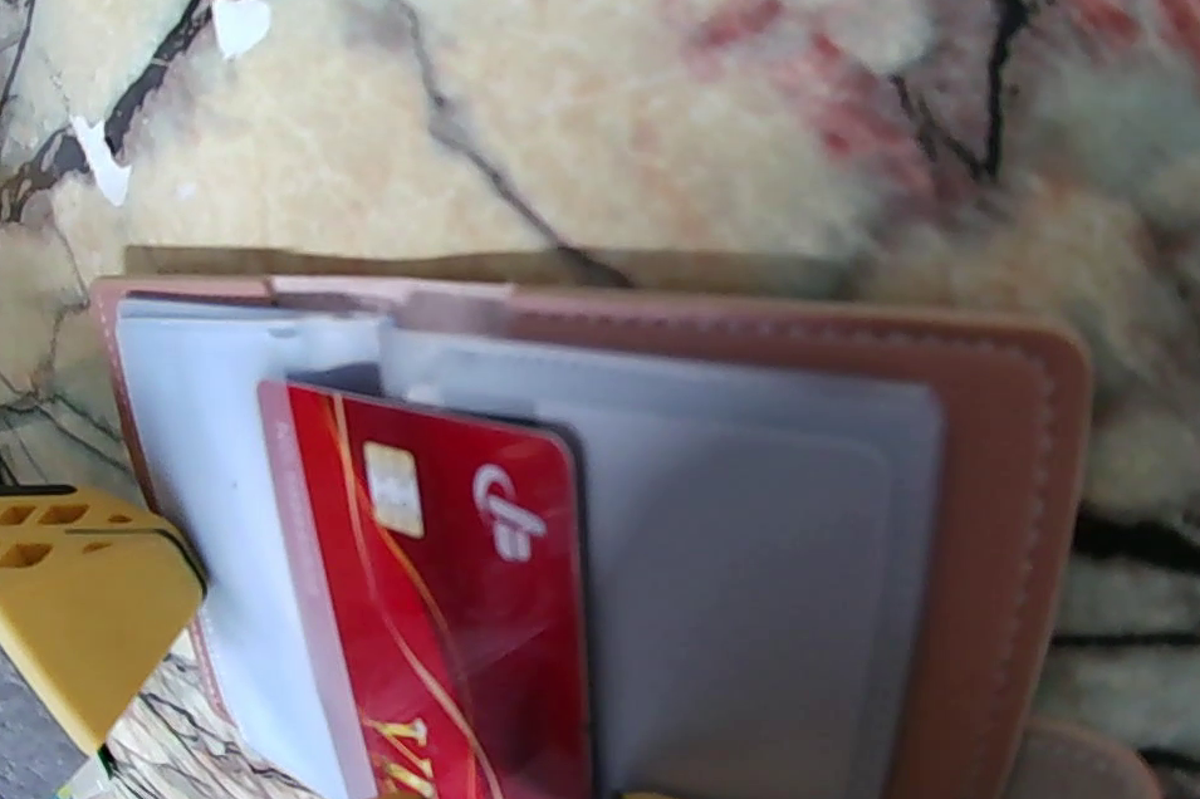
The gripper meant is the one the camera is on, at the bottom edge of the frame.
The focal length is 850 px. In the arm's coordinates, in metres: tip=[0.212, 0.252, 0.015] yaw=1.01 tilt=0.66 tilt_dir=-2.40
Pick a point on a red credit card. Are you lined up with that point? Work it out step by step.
Red credit card: at (458, 599)
Going straight down, the gripper lands at: (577, 737)
Offset right in the image ≈ -0.018 m
Offset up in the image ≈ 0.014 m
Image right, in the arm's axes = (cos(yaw), sin(yaw)) = (cos(1.01), sin(1.01)) = (0.532, 0.847)
Image up, in the arm's axes = (-sin(yaw), cos(yaw)) = (-0.847, 0.532)
Move = offset right × image right + offset up × image up = -0.018 × (0.532, 0.847) + 0.014 × (-0.847, 0.532) = (-0.021, -0.008) m
Goal = tip + move = (0.212, 0.252) + (-0.021, -0.008) = (0.191, 0.244) m
Distance to move = √((-0.021)² + (-0.008)²) = 0.022 m
Lined up (within 0.02 m)? 0.022 ≥ 0.02, so no
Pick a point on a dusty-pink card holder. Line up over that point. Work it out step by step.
Dusty-pink card holder: at (1009, 498)
Going straight down, the gripper lands at: (577, 737)
Offset right in the image ≈ 0.041 m
Offset up in the image ≈ 0.041 m
Image right, in the arm's axes = (cos(yaw), sin(yaw)) = (cos(1.01), sin(1.01)) = (0.532, 0.847)
Image up, in the arm's axes = (-sin(yaw), cos(yaw)) = (-0.847, 0.532)
Move = offset right × image right + offset up × image up = 0.041 × (0.532, 0.847) + 0.041 × (-0.847, 0.532) = (-0.013, 0.057) m
Goal = tip + move = (0.212, 0.252) + (-0.013, 0.057) = (0.199, 0.309) m
Distance to move = √((-0.013)² + 0.057²) = 0.058 m
Lined up to begin with (within 0.02 m)? 0.058 ≥ 0.02, so no
